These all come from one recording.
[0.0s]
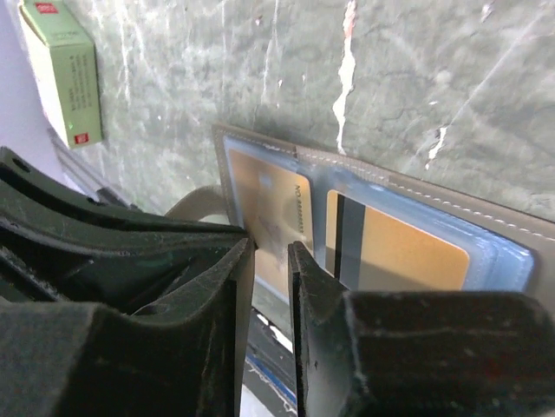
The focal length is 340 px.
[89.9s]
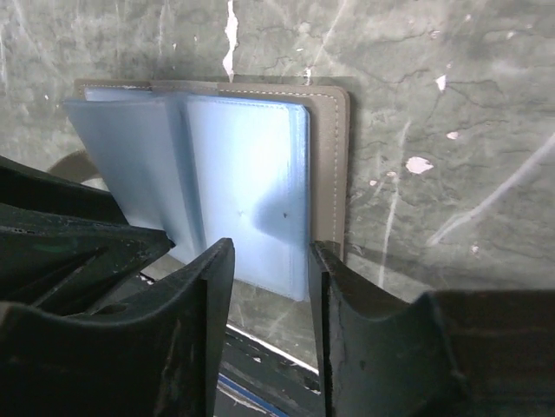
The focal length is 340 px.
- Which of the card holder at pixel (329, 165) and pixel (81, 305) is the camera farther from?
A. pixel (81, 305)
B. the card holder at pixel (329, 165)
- A
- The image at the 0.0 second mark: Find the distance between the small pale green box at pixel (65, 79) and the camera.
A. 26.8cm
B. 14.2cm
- A
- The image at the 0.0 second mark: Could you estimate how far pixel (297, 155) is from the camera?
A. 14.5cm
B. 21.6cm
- A
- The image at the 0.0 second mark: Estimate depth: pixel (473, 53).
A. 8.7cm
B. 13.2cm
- A
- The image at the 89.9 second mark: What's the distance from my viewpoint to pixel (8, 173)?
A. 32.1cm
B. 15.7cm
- B
